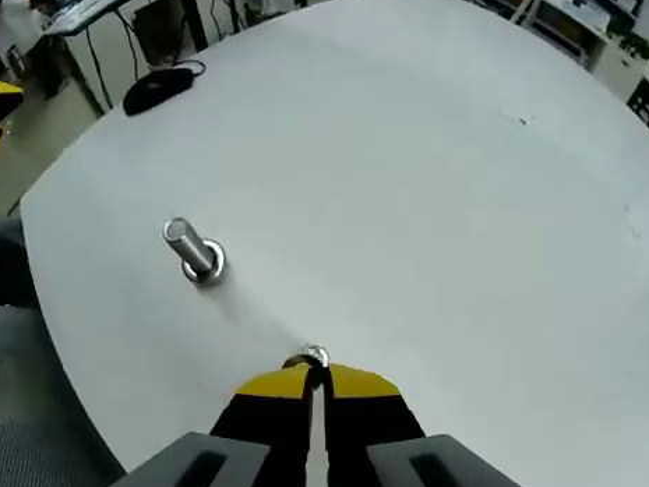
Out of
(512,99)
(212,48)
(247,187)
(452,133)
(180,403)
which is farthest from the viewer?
(212,48)

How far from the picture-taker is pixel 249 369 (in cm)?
19.5

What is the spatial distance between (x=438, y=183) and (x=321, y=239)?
130 millimetres

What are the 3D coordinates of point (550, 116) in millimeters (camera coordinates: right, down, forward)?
(377, -205, 344)

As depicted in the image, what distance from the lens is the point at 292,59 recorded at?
0.374 meters

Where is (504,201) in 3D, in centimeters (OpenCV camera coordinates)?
(18.7, -4.2, 26.3)

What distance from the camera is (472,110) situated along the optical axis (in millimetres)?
327

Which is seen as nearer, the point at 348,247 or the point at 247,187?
the point at 348,247

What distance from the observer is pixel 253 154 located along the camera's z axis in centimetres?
28.4

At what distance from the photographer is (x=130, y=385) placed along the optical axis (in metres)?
0.181

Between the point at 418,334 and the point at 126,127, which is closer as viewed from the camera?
the point at 418,334

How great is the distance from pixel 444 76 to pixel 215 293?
42.1 cm

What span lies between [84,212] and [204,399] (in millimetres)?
252

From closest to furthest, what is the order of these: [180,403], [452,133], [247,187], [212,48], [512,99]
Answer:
[180,403], [247,187], [452,133], [512,99], [212,48]

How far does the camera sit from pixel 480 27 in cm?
50.3

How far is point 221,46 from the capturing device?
0.409 meters

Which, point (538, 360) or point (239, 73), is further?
point (239, 73)

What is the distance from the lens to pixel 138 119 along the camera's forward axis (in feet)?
1.060

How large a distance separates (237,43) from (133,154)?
0.919 ft

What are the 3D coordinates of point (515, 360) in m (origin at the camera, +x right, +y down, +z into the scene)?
(0.160, 0.098, 0.194)

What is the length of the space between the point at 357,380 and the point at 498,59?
619mm

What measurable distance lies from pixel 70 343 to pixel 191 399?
14.5 cm

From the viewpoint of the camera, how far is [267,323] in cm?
21.1
